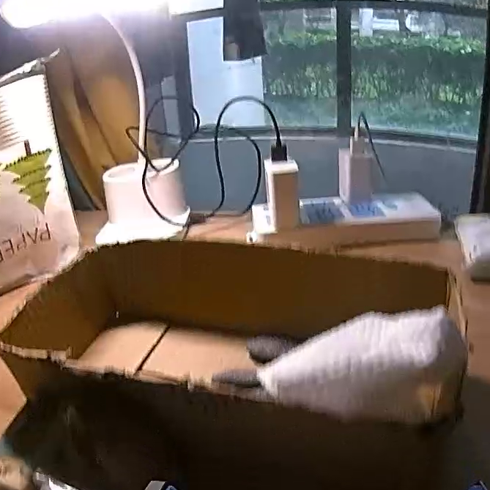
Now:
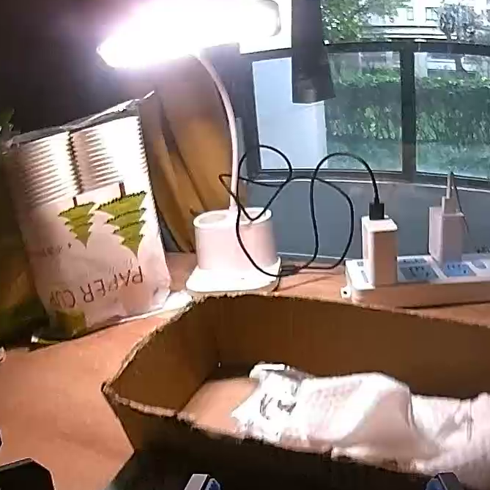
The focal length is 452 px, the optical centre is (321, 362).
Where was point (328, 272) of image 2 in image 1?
[236, 219]
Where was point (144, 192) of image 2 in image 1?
[50, 150]
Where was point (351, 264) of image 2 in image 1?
[257, 209]
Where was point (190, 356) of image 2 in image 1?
[85, 305]
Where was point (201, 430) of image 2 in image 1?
[70, 368]
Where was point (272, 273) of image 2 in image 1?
[179, 223]
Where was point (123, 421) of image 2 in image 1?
[13, 371]
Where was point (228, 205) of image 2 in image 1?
[136, 158]
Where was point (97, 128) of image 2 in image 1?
[3, 89]
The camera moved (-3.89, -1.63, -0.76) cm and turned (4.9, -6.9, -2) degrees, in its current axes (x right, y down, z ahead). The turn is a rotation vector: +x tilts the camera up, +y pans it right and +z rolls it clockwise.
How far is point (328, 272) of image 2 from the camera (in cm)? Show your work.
Same point in image 1: (236, 219)
Lens distortion: too large to triangulate
Depth ≈ 52.4 cm
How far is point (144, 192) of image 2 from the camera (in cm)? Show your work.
Same point in image 1: (50, 150)
Lens distortion: too large to triangulate
Depth ≈ 40.4 cm
